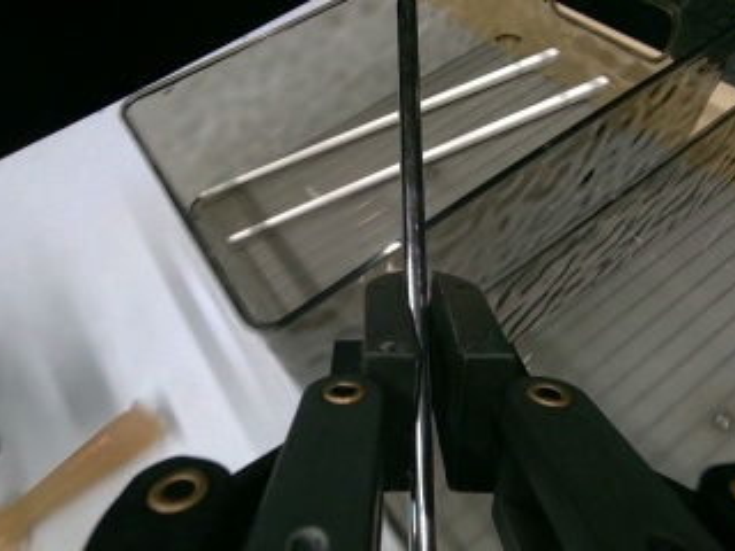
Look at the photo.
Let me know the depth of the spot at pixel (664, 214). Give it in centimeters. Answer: approx. 22.8 cm
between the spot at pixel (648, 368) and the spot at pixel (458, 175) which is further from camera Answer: the spot at pixel (458, 175)
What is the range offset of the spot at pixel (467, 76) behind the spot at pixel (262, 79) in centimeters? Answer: approx. 5.9 cm
